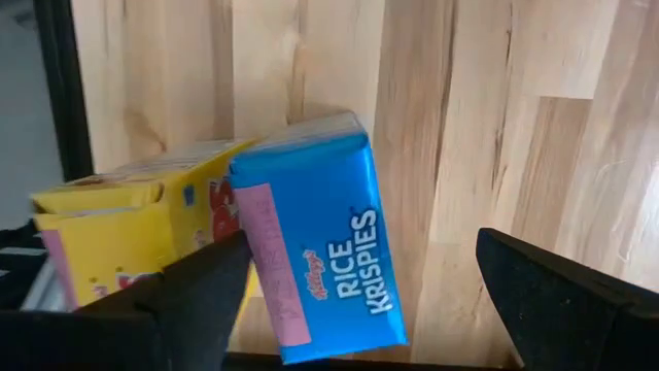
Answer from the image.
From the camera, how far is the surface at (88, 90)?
0.208 m

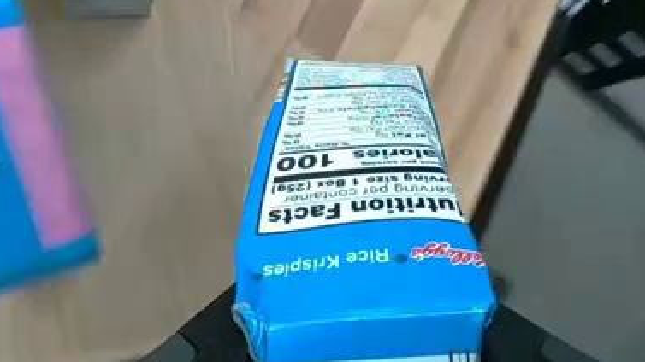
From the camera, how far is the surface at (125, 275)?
0.260 m

